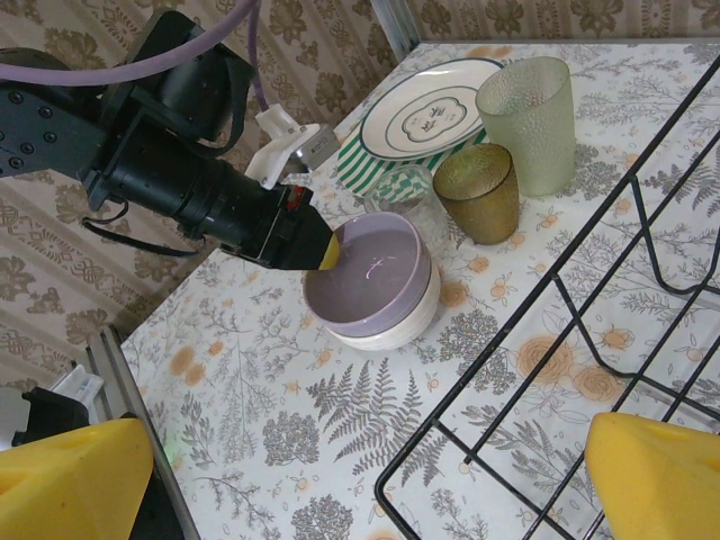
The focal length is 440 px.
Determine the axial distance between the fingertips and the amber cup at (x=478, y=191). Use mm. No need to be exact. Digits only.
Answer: 298
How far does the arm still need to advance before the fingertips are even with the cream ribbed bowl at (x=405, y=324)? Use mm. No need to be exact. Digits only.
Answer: 236
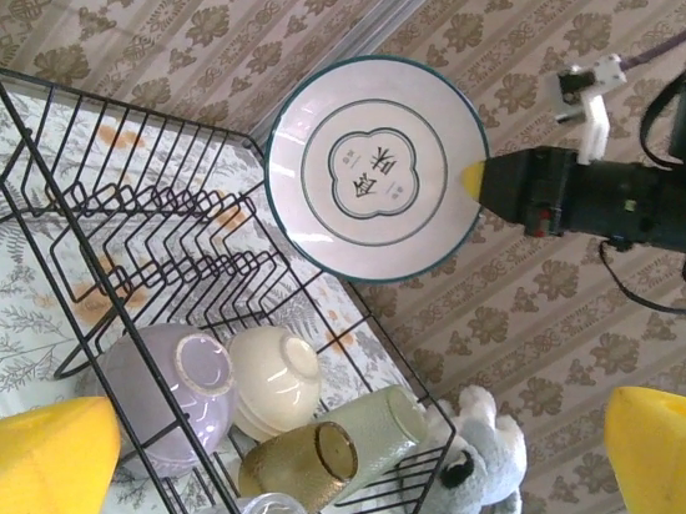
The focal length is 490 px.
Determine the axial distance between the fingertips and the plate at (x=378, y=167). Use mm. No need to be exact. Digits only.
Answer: 360
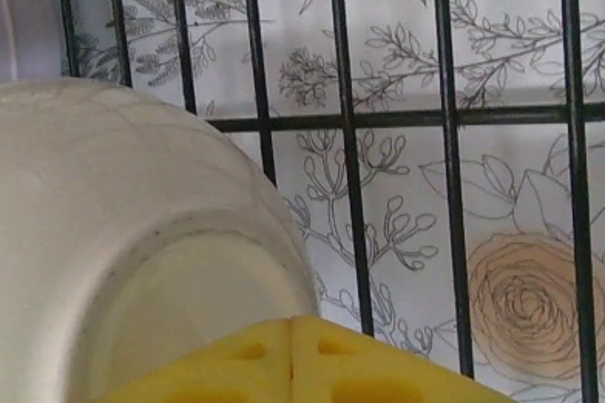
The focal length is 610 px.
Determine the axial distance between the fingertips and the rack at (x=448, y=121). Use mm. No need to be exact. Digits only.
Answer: 67
